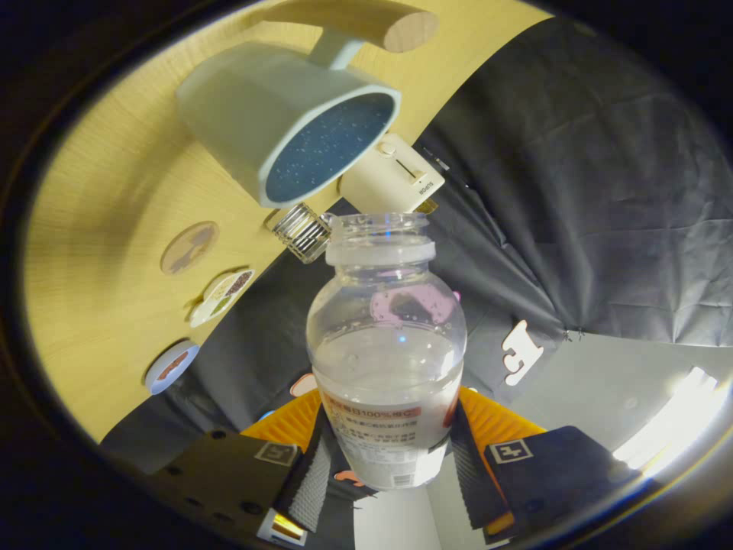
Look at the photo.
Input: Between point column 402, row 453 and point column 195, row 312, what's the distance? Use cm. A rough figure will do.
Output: About 38 cm
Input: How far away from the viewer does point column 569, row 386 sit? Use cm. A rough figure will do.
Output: About 103 cm
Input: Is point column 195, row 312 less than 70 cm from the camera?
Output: Yes
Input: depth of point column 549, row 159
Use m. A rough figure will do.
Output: About 0.53 m
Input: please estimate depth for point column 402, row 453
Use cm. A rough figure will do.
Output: About 9 cm
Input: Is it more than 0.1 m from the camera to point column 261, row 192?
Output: No
